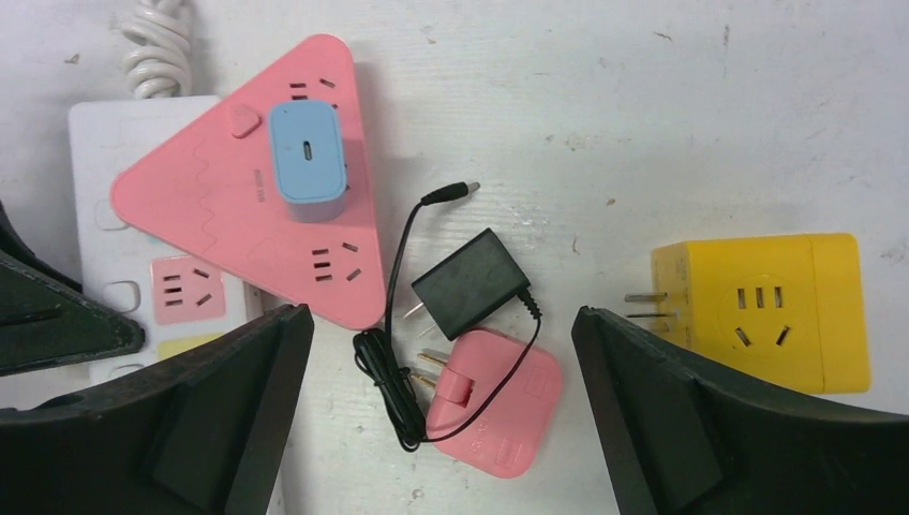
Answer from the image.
1. With the black plug @ <478, 279> as the goal, is the required motion of the blue charger @ <304, 129> to the left or to the right in the image?
right
2. From this view, does the black plug @ <478, 279> appear narrower than 8 centimeters? Return a boolean.
true
3. Along the camera's axes, how far is it from the black plug @ <478, 279> to the power strip @ <191, 303> in each of left/right, up/down and forward/back?
left 14.5 centimeters, down 1.3 centimeters, forward 1.2 centimeters
